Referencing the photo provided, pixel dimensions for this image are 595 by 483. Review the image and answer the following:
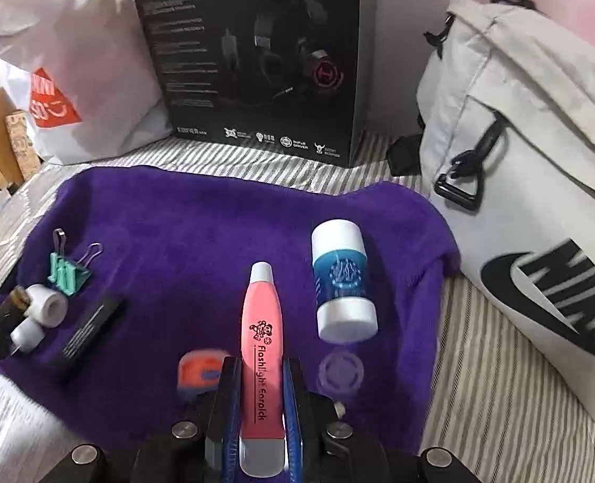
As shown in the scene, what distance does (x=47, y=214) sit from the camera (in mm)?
243

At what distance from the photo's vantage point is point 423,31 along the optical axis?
9.82 inches

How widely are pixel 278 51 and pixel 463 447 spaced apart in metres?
0.325

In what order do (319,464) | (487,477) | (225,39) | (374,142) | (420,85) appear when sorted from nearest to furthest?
1. (319,464)
2. (487,477)
3. (225,39)
4. (420,85)
5. (374,142)

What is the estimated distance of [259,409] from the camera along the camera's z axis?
0.105 m

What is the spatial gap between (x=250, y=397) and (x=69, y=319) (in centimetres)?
19.3

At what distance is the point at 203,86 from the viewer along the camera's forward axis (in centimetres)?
29.4

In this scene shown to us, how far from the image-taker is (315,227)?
24.1cm

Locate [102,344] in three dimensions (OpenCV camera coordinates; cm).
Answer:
(-14.1, 7.1, 19.5)

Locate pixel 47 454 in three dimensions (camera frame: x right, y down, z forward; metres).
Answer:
(-0.176, 0.147, 0.141)

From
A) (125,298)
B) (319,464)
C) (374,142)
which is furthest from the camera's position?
(374,142)

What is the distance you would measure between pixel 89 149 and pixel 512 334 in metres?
0.469

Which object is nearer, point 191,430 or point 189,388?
point 191,430

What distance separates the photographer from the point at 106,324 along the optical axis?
0.203 meters

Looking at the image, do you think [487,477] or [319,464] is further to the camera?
[487,477]

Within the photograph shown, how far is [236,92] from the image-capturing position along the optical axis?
291mm

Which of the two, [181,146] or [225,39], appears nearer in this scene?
[225,39]

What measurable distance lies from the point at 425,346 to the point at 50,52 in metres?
0.380

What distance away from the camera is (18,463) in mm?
130

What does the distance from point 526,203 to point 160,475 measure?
0.211 m

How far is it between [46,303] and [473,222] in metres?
0.311

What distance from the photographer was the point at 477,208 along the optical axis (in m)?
0.187

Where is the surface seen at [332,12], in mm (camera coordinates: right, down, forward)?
(31, -176, 202)
